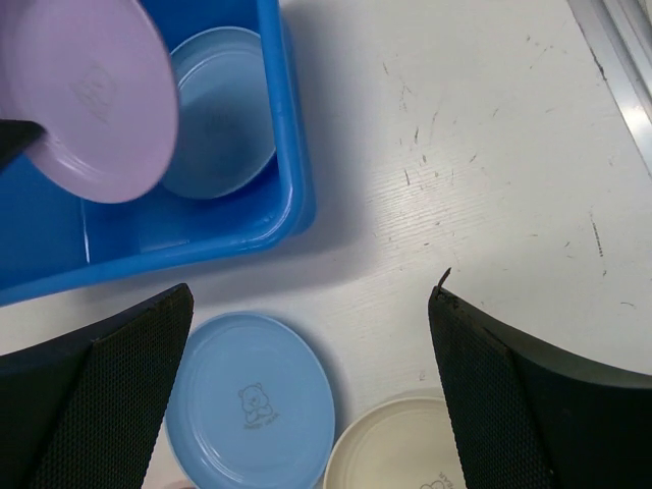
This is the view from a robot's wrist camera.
How far should the hand move laterally to line up with the light blue plate @ (250,417) in inches?

left by 3.0 inches

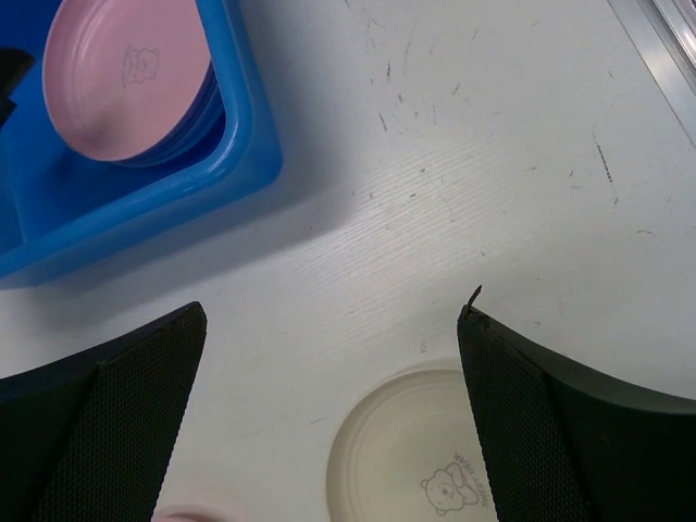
How far should the hand move laterally to line up with the pink plate @ (126,62) in inches?

left by 8.4 inches

